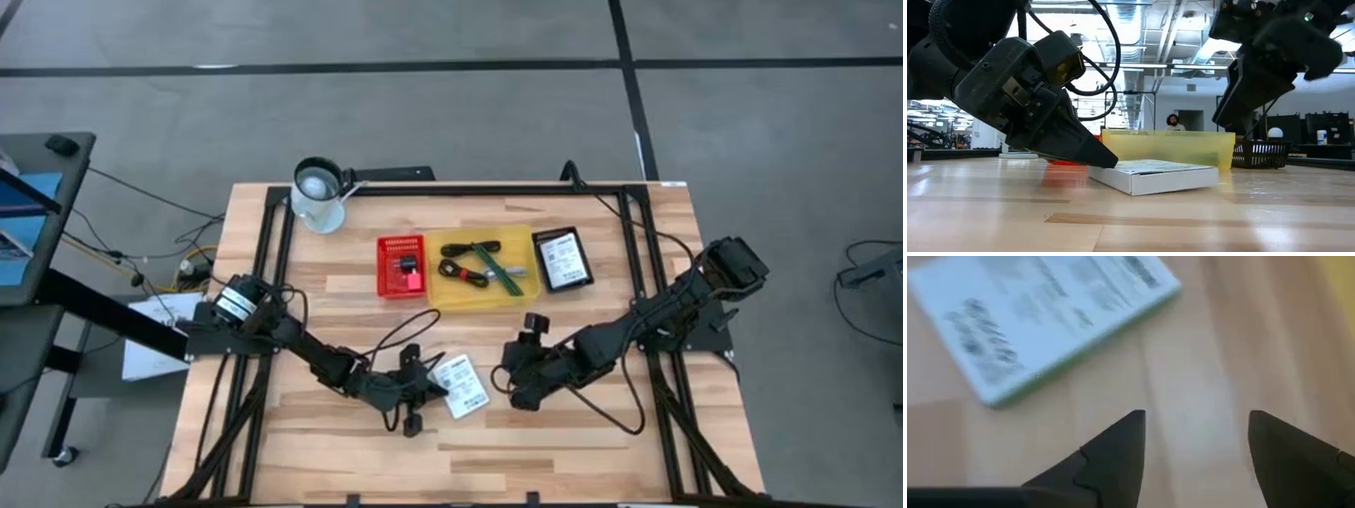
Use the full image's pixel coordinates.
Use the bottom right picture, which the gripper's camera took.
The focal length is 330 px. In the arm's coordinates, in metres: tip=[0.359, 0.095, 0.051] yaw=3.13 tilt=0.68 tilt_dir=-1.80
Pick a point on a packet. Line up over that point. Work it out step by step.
Packet: pixel (1040, 287)
Spot straight below the gripper: (1166, 439)
Offset right in the picture: about -0.072 m
Offset up in the picture: about 0.080 m
Picture right, in the arm's axes = (cos(yaw), sin(yaw)) = (cos(3.13), sin(3.13)) = (-1.000, 0.012)
Picture up, in the arm's axes = (-sin(yaw), cos(yaw)) = (-0.012, -1.000)
Move = offset right * picture right + offset up * picture up = -0.072 * (-1.000, 0.012) + 0.080 * (-0.012, -1.000) = (0.071, -0.081) m
Target = tip + move = (0.359, 0.095) + (0.071, -0.081) = (0.430, 0.014) m
Distance to move = sqrt(0.071^2 + (-0.081)^2) = 0.108 m
Already lined up (within 0.02 m)? 0.108 >= 0.02, so no
